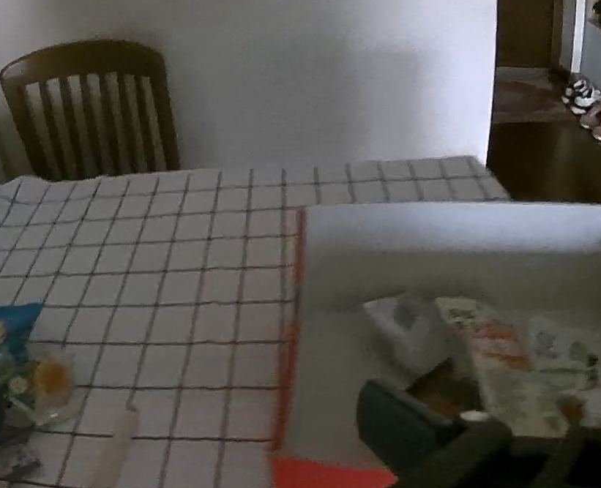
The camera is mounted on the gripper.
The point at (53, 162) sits 1277 mm from the camera.
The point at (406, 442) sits 103 mm from the camera.
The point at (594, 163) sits 2108 mm from the camera.
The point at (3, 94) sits 1177 mm from the camera.
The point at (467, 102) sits 1290 mm from the camera.
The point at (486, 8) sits 1144 mm from the camera.
